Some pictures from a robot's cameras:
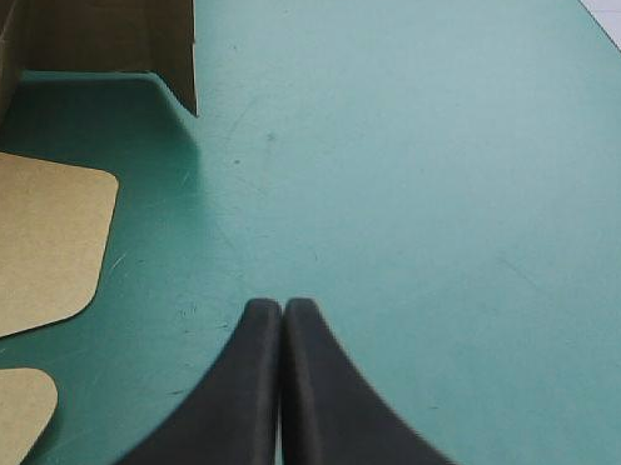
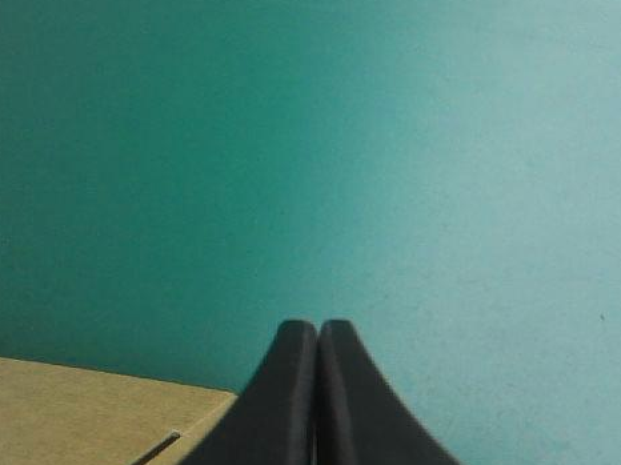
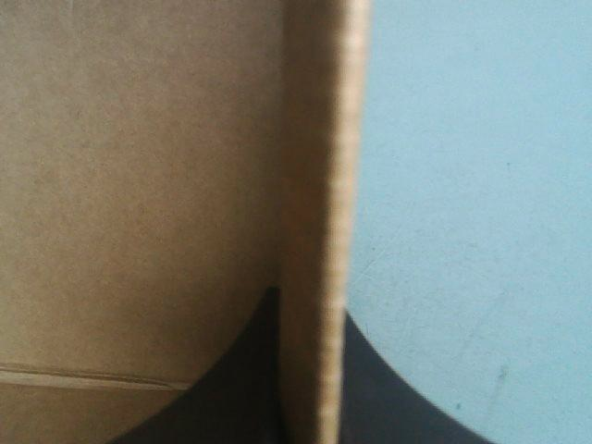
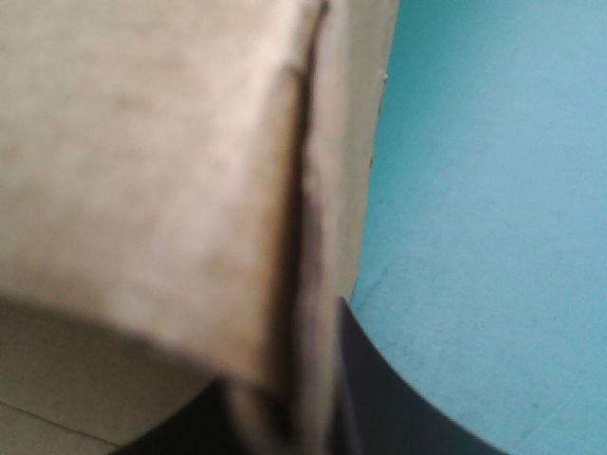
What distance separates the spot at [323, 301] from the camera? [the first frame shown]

34.4 centimeters

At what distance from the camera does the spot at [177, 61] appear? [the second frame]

43.6 centimeters

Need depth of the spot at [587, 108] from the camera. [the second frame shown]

37.8 centimeters

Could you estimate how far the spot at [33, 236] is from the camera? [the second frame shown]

40.9 centimeters

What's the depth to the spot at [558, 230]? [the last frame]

23.1 centimeters

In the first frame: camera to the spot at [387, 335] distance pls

33.2 centimeters

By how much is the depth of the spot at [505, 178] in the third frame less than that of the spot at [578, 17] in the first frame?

29.1 centimeters

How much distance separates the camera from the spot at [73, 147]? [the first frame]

42.4 centimeters

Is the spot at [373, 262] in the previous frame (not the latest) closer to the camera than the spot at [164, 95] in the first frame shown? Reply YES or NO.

YES

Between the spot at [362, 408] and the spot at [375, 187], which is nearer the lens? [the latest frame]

the spot at [362, 408]

